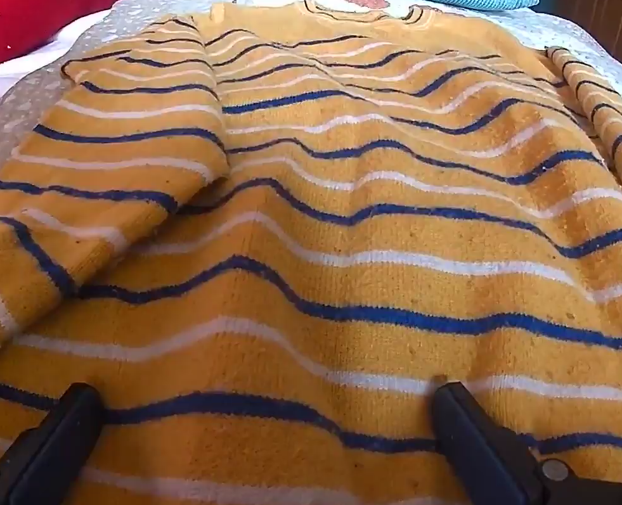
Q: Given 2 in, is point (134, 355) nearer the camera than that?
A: no
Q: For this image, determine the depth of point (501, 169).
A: approx. 6.6 in
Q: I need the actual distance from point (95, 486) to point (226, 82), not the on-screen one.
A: approx. 8.6 in
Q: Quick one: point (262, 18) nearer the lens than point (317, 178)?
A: no
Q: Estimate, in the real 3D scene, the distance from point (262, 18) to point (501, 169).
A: approx. 11.2 in
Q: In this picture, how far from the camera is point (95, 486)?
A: approx. 2.9 in
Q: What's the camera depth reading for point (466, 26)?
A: approx. 13.1 in
